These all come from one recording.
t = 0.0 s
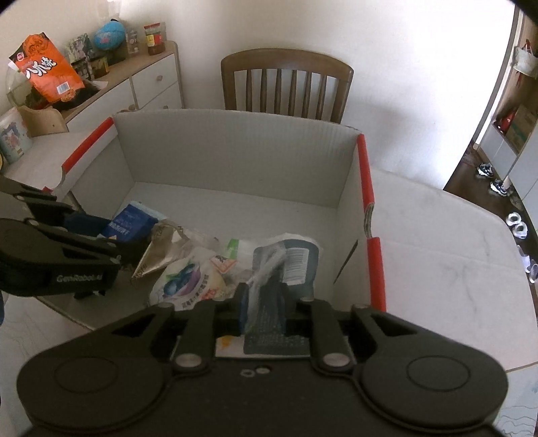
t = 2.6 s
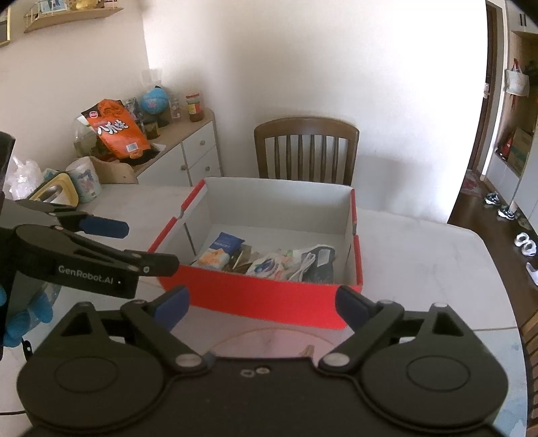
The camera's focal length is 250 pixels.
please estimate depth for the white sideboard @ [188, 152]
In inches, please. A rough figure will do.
39 inches.
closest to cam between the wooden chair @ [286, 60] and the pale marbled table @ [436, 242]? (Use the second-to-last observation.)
The pale marbled table.
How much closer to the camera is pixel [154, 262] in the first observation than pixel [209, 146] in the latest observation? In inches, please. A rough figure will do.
37 inches.
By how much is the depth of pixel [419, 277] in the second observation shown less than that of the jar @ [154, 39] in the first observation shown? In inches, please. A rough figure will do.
12 inches.
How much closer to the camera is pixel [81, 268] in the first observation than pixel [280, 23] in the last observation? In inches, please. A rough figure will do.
26 inches.
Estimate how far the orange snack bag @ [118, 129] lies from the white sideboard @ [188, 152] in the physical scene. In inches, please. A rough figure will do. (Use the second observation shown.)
15 inches.
